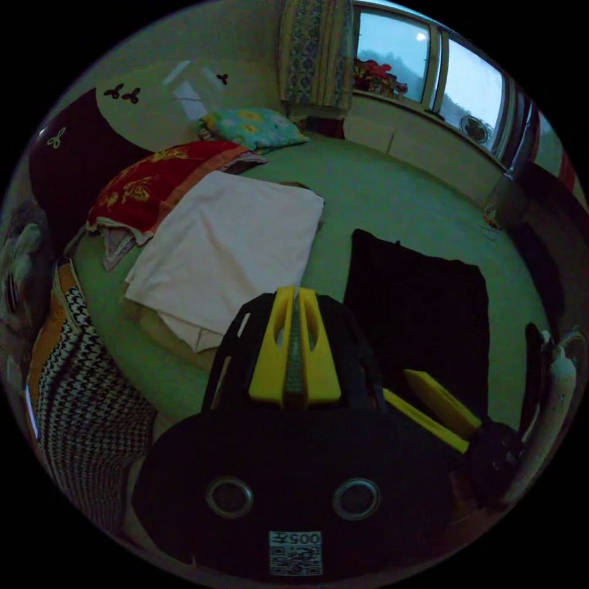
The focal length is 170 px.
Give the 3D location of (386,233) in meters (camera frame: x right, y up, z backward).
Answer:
(0.294, 0.219, -0.504)

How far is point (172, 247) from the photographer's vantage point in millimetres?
312

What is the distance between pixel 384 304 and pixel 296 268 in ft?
0.72

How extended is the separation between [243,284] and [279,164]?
869mm

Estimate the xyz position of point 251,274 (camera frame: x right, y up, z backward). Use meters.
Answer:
(-0.084, 0.047, -0.311)

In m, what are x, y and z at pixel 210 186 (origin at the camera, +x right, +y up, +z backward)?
(-0.234, 0.307, -0.374)

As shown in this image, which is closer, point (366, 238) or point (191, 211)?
point (191, 211)

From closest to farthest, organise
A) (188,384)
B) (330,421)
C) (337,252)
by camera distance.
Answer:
(330,421) < (188,384) < (337,252)

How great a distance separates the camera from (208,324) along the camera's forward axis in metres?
0.28

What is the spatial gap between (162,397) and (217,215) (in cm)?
44.5

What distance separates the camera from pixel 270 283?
0.31 m

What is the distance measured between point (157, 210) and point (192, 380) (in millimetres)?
609

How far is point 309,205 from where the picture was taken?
1.404 ft

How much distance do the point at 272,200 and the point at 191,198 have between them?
0.692 ft

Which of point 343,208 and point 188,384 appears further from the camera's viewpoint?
point 343,208

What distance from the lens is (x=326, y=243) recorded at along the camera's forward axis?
45.0 cm

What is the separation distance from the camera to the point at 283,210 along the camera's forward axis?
40.0 centimetres

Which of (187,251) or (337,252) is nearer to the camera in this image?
(187,251)

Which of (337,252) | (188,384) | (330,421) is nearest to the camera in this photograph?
(330,421)

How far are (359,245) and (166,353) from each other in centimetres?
54.9

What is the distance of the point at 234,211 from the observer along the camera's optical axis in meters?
0.37

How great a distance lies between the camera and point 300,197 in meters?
0.43

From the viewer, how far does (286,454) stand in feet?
0.13
